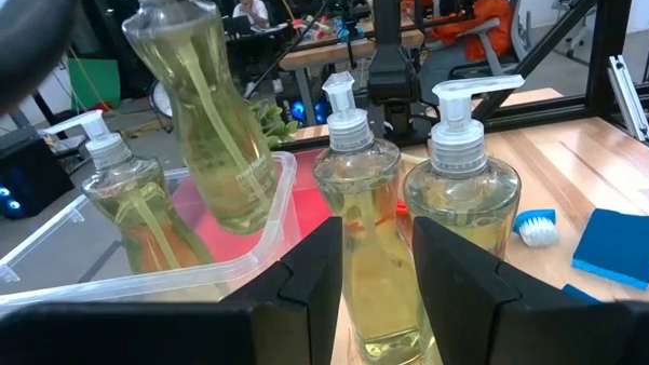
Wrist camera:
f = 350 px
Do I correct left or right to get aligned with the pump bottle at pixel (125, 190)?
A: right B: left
B
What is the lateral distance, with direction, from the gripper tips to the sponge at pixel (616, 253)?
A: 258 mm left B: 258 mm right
B
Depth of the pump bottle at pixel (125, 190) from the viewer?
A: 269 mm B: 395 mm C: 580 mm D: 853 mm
A
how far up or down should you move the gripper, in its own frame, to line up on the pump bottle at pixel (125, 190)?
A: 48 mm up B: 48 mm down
B
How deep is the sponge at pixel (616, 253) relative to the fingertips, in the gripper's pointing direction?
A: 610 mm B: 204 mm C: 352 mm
B
